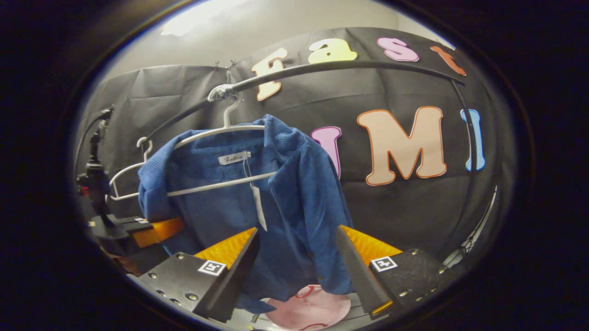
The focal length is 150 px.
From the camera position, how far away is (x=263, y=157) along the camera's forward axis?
0.239 meters

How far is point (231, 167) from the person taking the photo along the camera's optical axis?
23.6 centimetres

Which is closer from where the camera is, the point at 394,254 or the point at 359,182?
the point at 394,254

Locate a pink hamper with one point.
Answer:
[309,309]

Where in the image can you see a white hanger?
[226,128]

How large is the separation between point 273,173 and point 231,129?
0.109m

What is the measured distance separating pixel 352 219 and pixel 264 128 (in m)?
0.534

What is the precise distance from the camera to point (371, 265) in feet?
0.205

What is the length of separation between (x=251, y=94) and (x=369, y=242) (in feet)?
2.813

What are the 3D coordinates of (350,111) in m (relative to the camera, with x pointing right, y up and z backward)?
(0.204, 0.243, -0.487)

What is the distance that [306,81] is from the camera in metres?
0.543

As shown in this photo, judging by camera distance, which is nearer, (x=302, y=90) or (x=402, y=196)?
(x=402, y=196)

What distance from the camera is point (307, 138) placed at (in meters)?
0.258

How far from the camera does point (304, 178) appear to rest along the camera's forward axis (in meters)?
0.245

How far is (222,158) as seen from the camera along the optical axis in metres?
0.230

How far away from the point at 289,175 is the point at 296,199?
53mm

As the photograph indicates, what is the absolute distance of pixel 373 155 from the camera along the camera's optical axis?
47.4 centimetres

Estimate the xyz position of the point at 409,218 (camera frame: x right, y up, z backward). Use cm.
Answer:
(45.7, -22.6, -42.8)

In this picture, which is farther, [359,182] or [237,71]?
[237,71]
